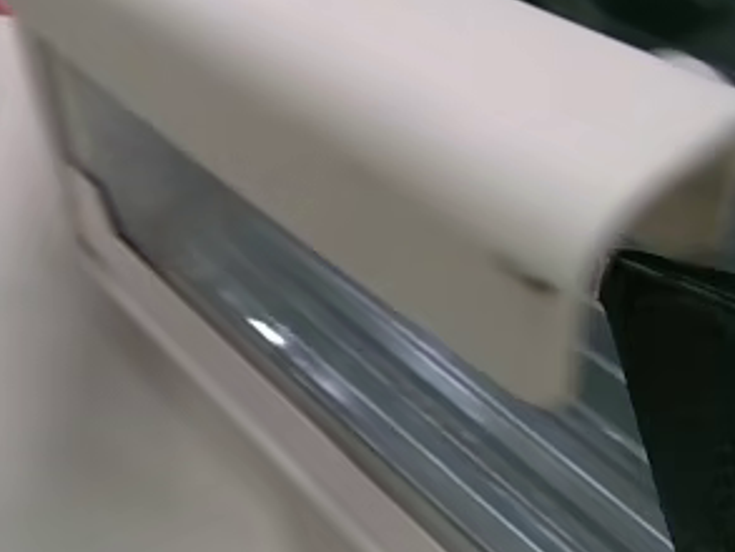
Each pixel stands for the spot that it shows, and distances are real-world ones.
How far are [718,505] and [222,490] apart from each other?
18.9cm

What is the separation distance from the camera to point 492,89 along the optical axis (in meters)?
0.093

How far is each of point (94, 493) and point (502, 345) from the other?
18.7cm

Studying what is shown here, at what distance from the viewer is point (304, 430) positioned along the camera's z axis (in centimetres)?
22.8

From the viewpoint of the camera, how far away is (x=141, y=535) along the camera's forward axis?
248mm

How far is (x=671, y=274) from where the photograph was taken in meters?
0.093

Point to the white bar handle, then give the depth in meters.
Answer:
[359, 91], 0.100 meters

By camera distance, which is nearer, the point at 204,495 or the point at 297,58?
the point at 297,58

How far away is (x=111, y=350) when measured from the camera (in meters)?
0.298

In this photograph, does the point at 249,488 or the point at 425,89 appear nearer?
the point at 425,89

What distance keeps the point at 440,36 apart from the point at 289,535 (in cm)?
17.3

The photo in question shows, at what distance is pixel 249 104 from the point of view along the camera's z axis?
11.4cm

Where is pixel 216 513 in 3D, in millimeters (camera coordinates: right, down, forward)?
(-39, 60, 253)

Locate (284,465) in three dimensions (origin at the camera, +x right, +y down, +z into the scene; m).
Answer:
(-0.020, 0.045, 0.237)

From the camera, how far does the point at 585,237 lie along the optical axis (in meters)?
0.085

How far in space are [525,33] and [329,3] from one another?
0.022 m

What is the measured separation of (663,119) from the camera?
0.089 meters
